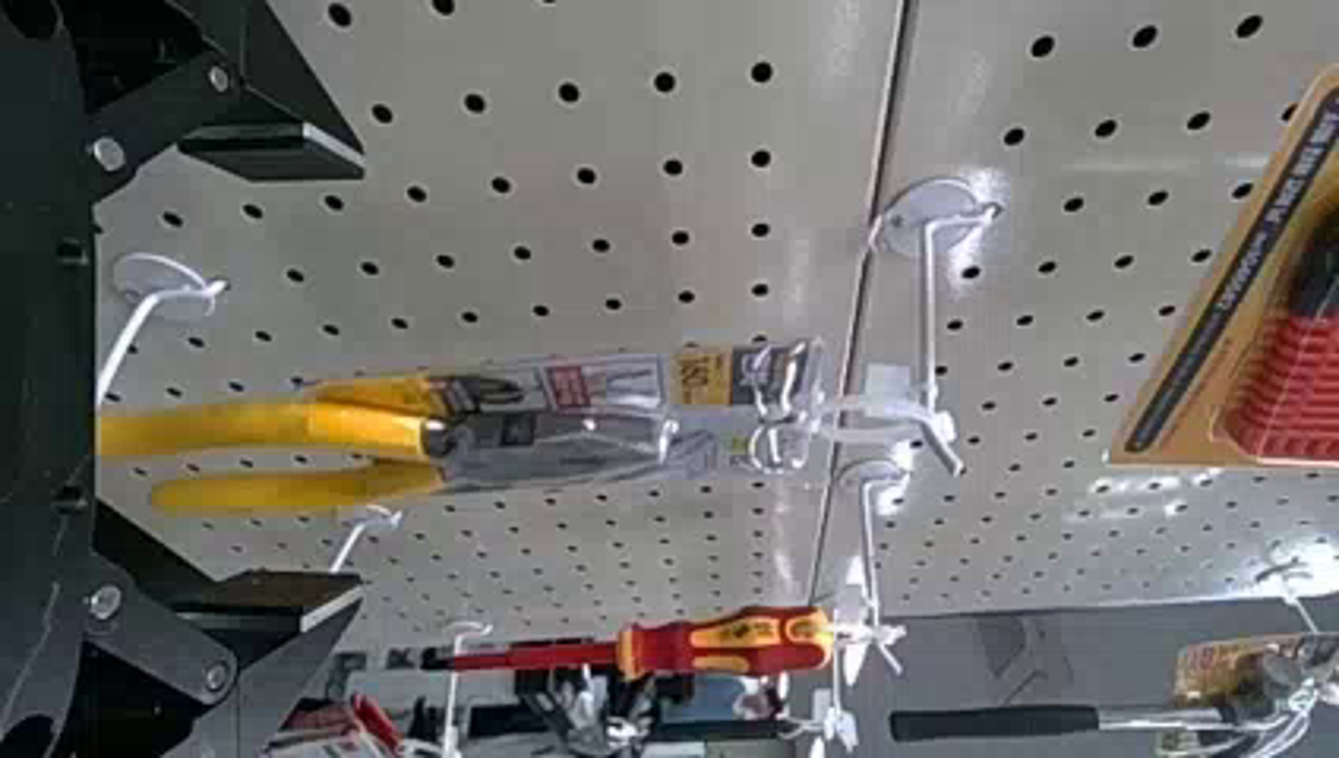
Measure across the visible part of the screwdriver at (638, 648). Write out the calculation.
Actual size ≈ 2.4 cm
Edges: (638, 626), (640, 676)
Size in pixels = √((640 − 638)² + (676 − 626)²) = 50 px
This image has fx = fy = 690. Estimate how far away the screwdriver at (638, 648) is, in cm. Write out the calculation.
Depth = focal length × actual size / size in pixels = 690 × 2.4 / 50 = 33.1 cm
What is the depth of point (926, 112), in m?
0.215
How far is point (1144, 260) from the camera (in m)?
0.265
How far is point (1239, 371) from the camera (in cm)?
31.8
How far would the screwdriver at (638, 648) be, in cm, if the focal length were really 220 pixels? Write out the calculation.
Depth = focal length × actual size / size in pixels = 220 × 2.4 / 50 = 10.6 cm
